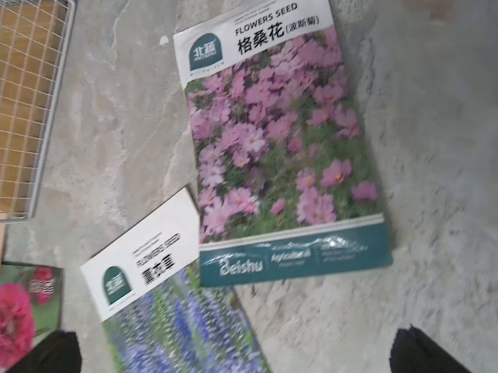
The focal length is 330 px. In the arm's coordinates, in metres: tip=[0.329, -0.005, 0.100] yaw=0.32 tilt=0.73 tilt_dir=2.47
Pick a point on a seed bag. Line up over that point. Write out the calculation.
Seed bag: at (287, 182)
Where the gripper would land: (310, 279)
Gap right in the image ≈ -0.012 m
Gap up in the image ≈ 0.050 m
Image right, in the arm's axes = (cos(yaw), sin(yaw)) = (cos(0.32), sin(0.32)) = (0.949, 0.315)
Image up, in the arm's axes = (-sin(yaw), cos(yaw)) = (-0.315, 0.949)
Move = gap right · image right + gap up · image up = -0.012 · (0.949, 0.315) + 0.050 · (-0.315, 0.949) = (-0.027, 0.044) m
New position = tip + move = (0.329, -0.005) + (-0.027, 0.044) = (0.302, 0.039) m
Length of the move = √((-0.027)² + 0.044²) = 0.052 m
Already lined up (within 0.02 m)? 0.052 ≥ 0.02, so no
